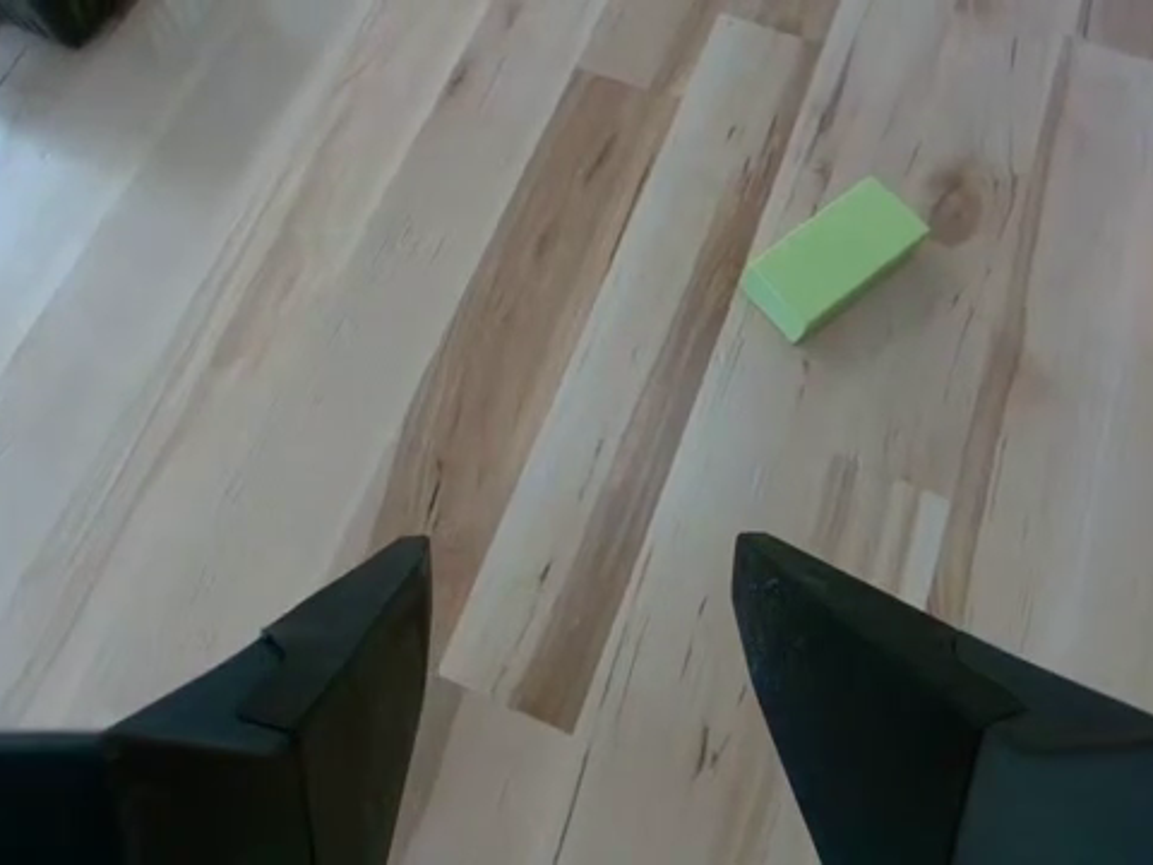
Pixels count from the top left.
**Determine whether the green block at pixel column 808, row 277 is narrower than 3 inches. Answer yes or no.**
Yes.

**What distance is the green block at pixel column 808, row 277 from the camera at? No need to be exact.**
About 10 inches.

